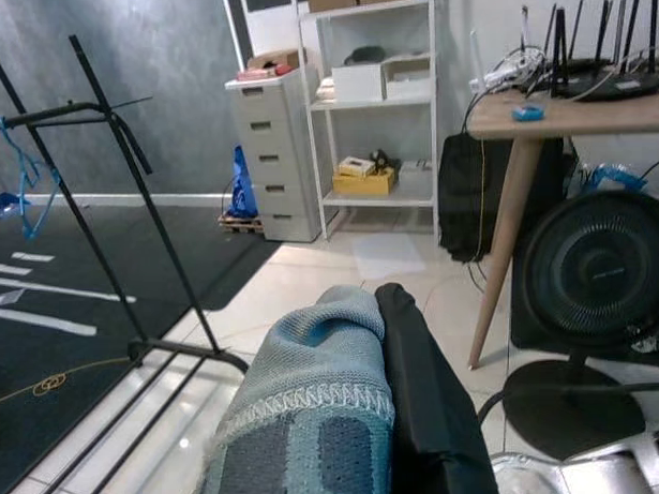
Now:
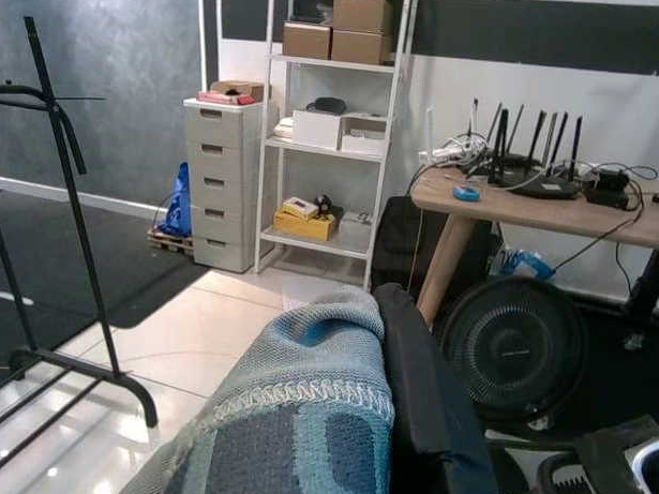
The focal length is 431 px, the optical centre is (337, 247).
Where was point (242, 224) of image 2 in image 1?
[303, 194]
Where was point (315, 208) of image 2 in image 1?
[372, 164]
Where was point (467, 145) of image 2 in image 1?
[522, 61]
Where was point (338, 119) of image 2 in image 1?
[378, 67]
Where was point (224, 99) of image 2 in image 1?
[262, 73]
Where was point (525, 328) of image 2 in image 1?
[616, 245]
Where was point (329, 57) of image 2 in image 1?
[358, 2]
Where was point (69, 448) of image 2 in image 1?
[191, 420]
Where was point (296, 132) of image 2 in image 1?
[338, 90]
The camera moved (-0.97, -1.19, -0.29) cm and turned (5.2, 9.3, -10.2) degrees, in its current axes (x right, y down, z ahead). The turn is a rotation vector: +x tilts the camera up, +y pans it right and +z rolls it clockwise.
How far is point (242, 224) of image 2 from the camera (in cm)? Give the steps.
Same point in image 1: (303, 194)
Lens distortion: small
With the camera's turn undone = (303, 194) rotated by (-5.2, -9.3, 10.2) degrees = (239, 221)
Parallax in x = 239 - 242 = -3 px, too small to triangulate
Estimated depth ~ 184.9 cm
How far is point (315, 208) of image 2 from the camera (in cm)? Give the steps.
Same point in image 1: (372, 164)
Lens distortion: small
With the camera's turn undone = (372, 164) rotated by (-5.2, -9.3, 10.2) degrees = (313, 205)
Parallax in y = 205 - 208 = -3 px, too small to triangulate
Estimated depth ~ 193.2 cm
